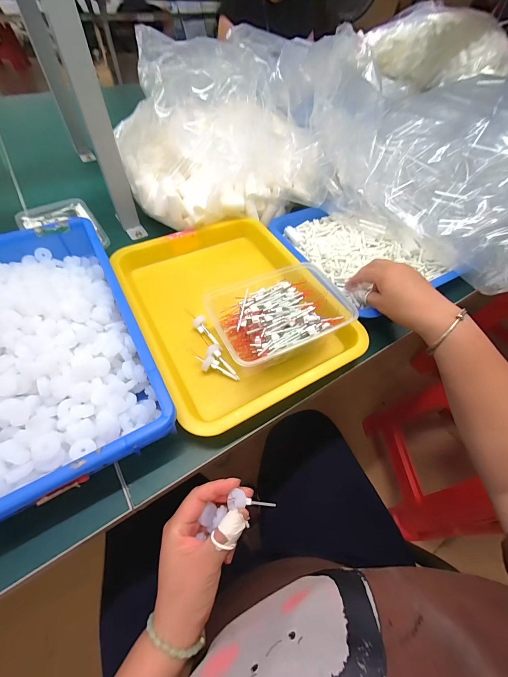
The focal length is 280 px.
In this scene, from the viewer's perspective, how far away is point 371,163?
20.41 inches

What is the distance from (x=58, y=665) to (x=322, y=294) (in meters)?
1.06

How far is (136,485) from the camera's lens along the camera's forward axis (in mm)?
289

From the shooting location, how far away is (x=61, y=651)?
695 millimetres

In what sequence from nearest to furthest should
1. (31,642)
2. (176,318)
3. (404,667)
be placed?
(404,667), (176,318), (31,642)

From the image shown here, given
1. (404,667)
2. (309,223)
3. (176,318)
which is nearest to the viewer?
(404,667)

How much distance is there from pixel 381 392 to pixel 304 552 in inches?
28.63

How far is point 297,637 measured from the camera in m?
0.22

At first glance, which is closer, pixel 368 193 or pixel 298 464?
pixel 368 193

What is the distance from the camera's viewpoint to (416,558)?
440 mm

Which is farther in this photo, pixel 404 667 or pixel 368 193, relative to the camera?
pixel 368 193

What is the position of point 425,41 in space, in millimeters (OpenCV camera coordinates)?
(510, -883, 842)

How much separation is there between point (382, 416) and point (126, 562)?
0.94m

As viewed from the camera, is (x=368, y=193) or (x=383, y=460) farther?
(x=383, y=460)

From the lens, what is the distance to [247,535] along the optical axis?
55.1cm

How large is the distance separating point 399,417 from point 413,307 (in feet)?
2.82

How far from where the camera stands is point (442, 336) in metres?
0.32

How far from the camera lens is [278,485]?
1.860 ft

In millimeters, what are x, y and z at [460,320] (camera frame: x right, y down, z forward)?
(230, -20, 315)

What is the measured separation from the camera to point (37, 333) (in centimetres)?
30.7

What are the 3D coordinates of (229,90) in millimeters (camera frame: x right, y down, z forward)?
(-38, -383, 437)

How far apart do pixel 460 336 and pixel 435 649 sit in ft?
0.87

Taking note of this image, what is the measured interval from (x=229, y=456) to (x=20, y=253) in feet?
2.55
